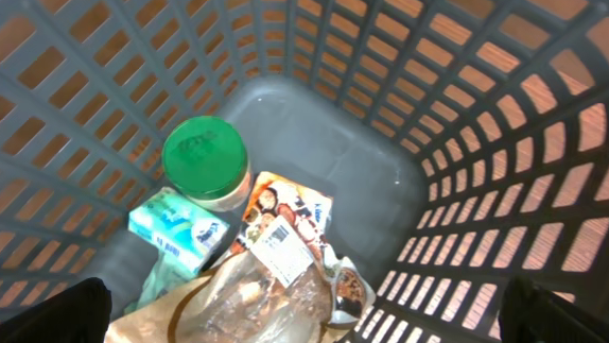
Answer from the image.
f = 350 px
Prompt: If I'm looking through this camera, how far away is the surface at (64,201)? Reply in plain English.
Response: It's 244 millimeters away.

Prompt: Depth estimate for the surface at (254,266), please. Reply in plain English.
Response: I'd say 285 millimeters.

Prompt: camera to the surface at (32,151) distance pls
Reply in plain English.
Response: I'd say 200 millimeters.

